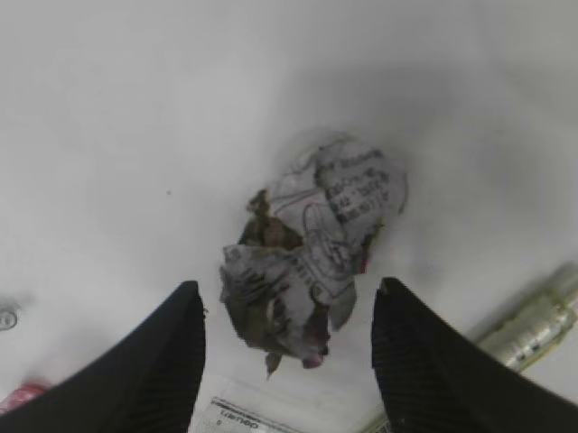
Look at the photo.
Do you see a crumpled paper wad anywhere?
=> Yes.
